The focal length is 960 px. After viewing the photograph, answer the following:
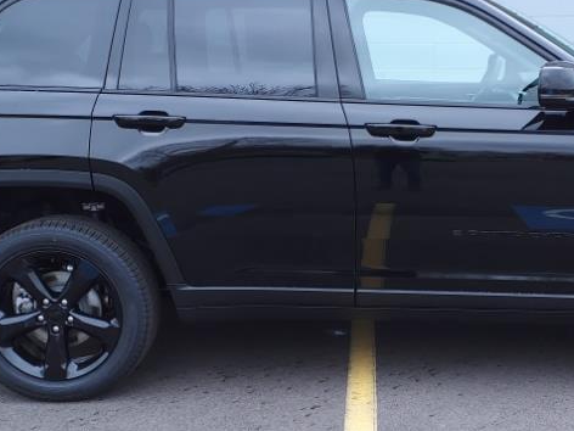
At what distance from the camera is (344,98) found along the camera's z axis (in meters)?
4.10

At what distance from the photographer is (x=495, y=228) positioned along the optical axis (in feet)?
13.1

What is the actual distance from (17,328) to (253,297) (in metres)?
1.03

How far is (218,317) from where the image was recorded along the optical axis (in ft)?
14.1

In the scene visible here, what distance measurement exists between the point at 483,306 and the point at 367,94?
1045 millimetres

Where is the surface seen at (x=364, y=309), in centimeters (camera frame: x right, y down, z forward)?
(34, 42, 422)

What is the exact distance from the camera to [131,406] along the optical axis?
4277mm

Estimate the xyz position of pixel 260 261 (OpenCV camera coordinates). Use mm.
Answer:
(-111, 199, 4193)

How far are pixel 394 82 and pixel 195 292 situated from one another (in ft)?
4.18

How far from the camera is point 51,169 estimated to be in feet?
13.7

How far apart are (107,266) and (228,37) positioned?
1.12 m

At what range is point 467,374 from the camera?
445 cm

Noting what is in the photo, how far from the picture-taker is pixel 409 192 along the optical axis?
4018 millimetres

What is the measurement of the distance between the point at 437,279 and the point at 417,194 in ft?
1.27

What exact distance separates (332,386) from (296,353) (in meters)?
0.53

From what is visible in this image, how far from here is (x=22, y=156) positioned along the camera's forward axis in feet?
13.7

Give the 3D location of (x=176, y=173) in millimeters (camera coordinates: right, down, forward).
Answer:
(-458, -175, 4111)

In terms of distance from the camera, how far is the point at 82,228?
4.25m
